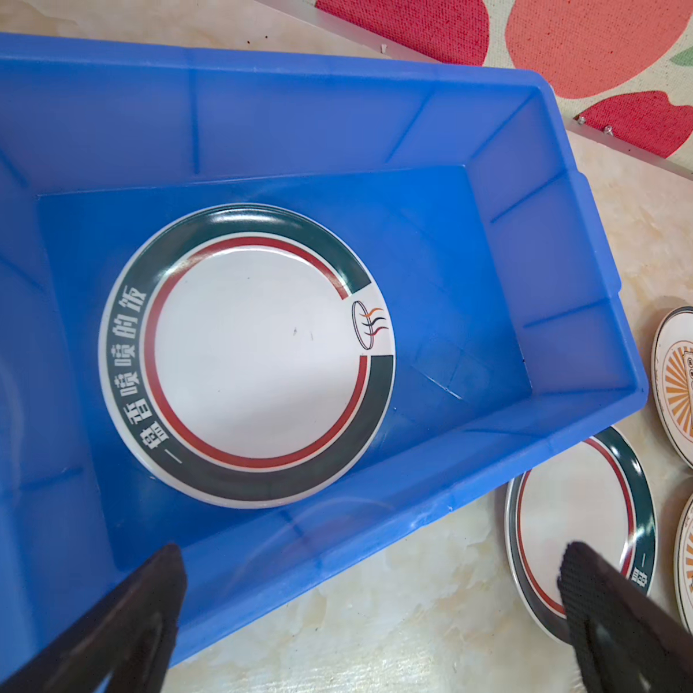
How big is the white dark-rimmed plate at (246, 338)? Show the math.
True span: about 17.4 cm
Edge pixels: (246, 204), (246, 507)
Apparent span = 507 - 204 = 303 px
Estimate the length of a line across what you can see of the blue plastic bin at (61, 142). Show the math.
True span: about 24.0 cm
Edge pixels: (216, 50), (314, 585)
Apparent span = sqrt((314 - 216)^2 + (585 - 50)^2) = 544 px
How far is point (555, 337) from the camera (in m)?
0.322
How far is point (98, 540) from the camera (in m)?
0.201
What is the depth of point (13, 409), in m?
0.151
